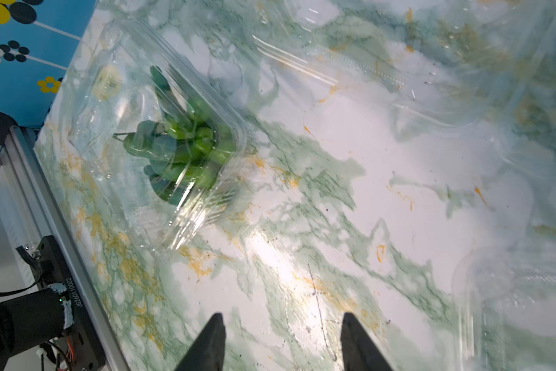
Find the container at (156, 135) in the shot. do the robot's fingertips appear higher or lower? The robot's fingertips are lower in the shot.
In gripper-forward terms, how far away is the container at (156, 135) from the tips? 173 mm in the pointing direction.
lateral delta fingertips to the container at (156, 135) Close to 112 mm left.
